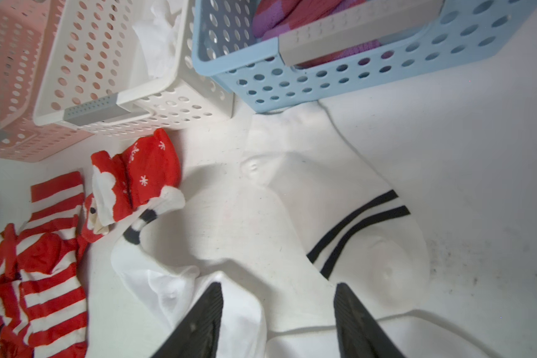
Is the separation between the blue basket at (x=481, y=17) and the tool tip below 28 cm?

Yep.

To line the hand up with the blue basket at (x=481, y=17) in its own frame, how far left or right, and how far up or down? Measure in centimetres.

It's 11.1 cm to the right and 10.9 cm up.

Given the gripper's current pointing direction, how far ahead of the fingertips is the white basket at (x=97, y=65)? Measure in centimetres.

24.6 cm ahead.

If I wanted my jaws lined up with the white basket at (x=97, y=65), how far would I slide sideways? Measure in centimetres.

24.0 cm to the left.

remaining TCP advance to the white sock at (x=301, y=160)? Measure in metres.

Estimated 0.110 m.

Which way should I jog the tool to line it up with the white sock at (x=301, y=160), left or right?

I'm going with right.

